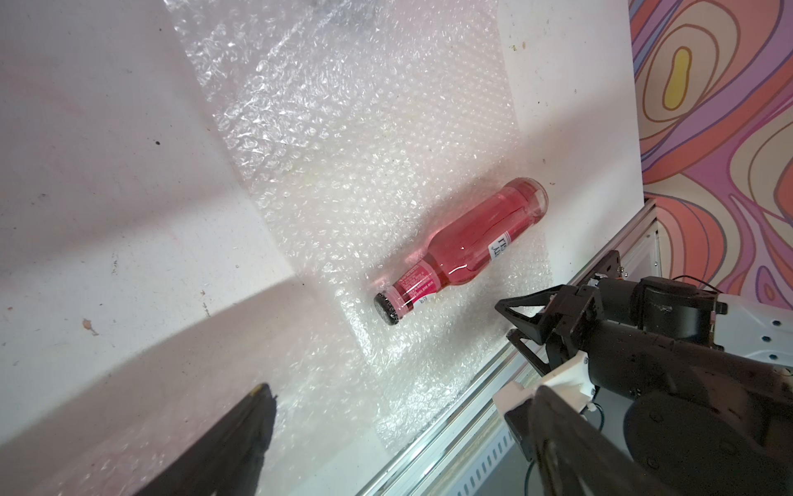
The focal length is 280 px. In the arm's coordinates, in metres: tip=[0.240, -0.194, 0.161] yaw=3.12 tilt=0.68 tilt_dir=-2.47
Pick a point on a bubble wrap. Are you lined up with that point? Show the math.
Bubble wrap: at (359, 95)
Going straight down, the gripper lands at: (299, 303)
Gap right in the picture ≈ 0.051 m
Gap up in the picture ≈ 0.160 m
Picture right, in the arm's axes = (cos(yaw), sin(yaw)) = (cos(3.12), sin(3.12)) = (-1.000, 0.022)
Picture up, in the arm's axes = (-sin(yaw), cos(yaw)) = (-0.022, -1.000)
Move = gap right · picture right + gap up · picture up = 0.051 · (-1.000, 0.022) + 0.160 · (-0.022, -1.000) = (-0.055, -0.159) m
Goal = tip + move = (0.240, -0.194) + (-0.055, -0.159) = (0.185, -0.353) m
Length of the move = √((-0.055)² + (-0.159)²) = 0.168 m
Lined up (within 0.02 m)? 0.168 ≥ 0.02, so no
